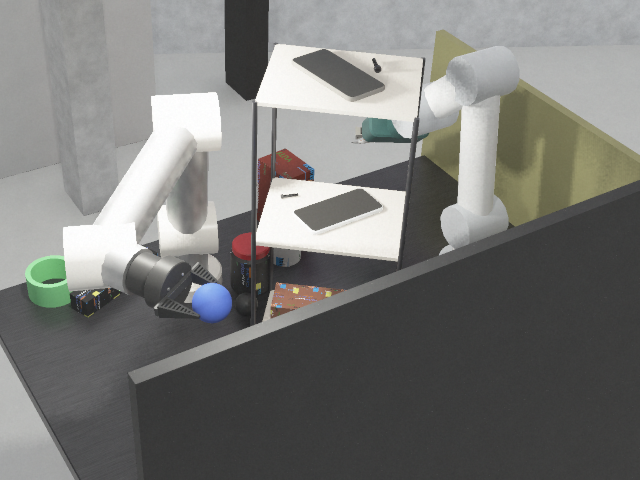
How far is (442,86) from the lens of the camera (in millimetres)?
1819

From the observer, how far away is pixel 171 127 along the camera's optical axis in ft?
5.305

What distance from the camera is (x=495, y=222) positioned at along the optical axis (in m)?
1.921

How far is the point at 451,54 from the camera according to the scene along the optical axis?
7.115 ft

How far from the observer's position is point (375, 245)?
164.9 cm

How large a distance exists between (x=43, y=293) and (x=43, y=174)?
190.9 cm

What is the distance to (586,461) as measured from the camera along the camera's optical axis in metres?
1.819

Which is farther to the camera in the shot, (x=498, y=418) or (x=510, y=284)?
(x=498, y=418)

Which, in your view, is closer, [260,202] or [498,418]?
[498,418]

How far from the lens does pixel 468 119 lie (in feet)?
5.968

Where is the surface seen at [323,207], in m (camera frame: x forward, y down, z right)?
(1.713, -0.054, 0.006)

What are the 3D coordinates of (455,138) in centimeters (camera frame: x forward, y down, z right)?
(224.4, -22.2, 29.7)

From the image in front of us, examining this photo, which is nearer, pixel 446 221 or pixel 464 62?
pixel 464 62

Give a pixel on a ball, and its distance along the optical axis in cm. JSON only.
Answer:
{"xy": [212, 303], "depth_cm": 142.1}

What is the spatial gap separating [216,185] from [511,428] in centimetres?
223.7

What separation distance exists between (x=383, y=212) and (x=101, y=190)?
194.4 cm

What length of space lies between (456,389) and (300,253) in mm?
644

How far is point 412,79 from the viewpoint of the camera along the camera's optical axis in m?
1.564
